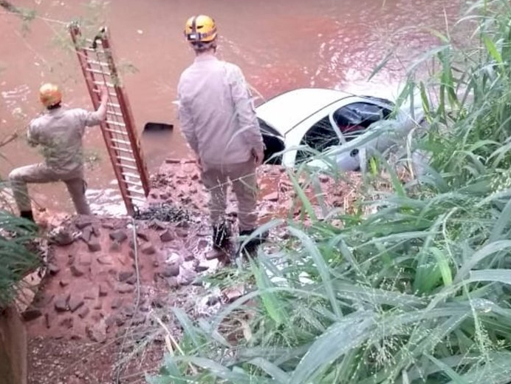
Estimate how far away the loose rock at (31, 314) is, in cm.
338.7
